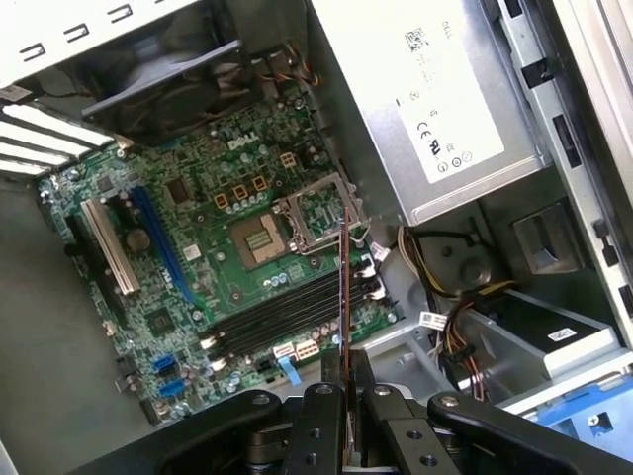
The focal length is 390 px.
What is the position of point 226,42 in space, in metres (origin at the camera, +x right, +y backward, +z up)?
(-0.047, -0.200, 0.103)

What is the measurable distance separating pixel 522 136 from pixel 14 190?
0.374 metres

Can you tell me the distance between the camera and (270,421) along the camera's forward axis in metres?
0.103

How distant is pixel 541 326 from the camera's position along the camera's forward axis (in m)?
0.238

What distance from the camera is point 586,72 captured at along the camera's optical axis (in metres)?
0.183

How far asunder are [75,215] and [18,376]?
0.142 metres

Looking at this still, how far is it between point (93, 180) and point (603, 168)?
0.368 m

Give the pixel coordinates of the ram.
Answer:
(343, 287)

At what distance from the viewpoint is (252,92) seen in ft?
0.883

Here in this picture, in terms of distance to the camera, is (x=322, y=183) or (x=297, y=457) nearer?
(x=297, y=457)

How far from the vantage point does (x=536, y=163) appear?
0.658 ft

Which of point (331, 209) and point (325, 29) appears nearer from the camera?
point (325, 29)

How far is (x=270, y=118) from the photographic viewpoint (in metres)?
0.335

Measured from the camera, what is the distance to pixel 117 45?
7.35 inches

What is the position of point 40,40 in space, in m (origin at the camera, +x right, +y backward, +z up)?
(-0.128, -0.178, 0.093)

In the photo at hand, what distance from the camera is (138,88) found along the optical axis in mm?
194

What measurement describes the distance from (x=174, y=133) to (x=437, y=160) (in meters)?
0.184

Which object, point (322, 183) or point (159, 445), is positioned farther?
point (322, 183)
